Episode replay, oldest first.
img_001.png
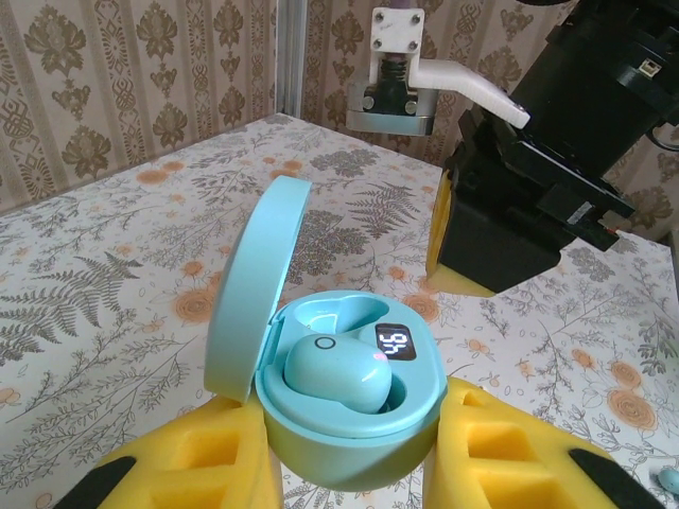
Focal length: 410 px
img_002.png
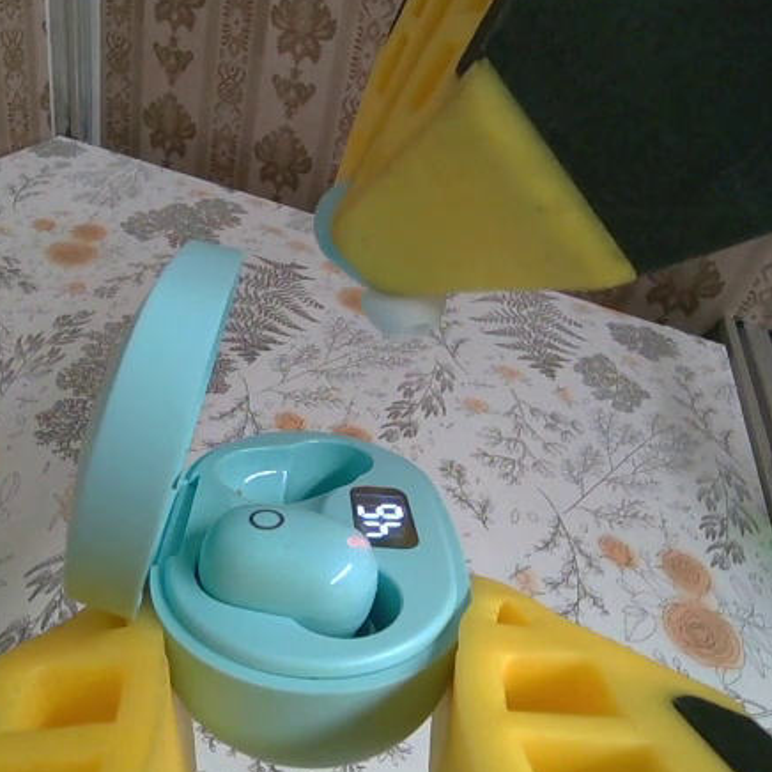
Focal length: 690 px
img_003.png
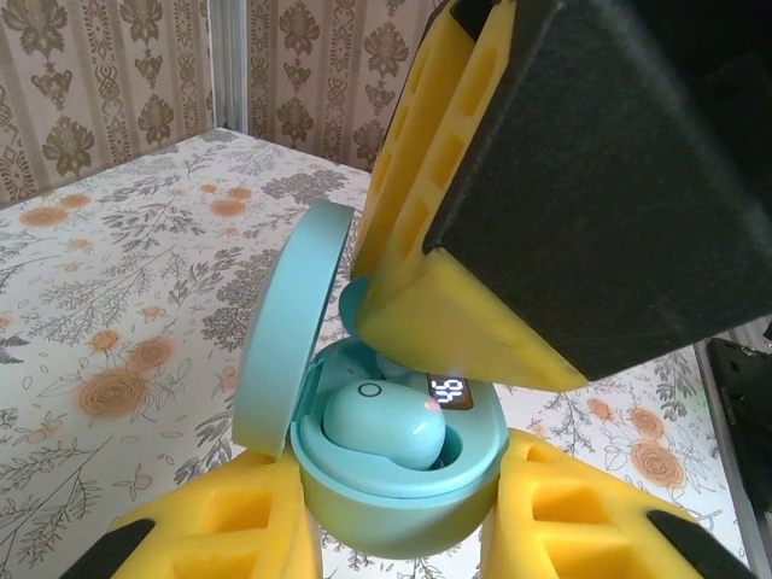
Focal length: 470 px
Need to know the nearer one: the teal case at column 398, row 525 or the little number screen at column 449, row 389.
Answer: The teal case is in front.
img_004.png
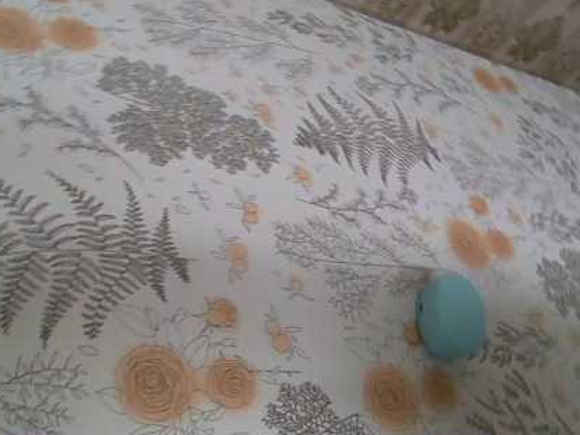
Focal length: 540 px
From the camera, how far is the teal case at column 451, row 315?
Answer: I'd say 0.347 meters.
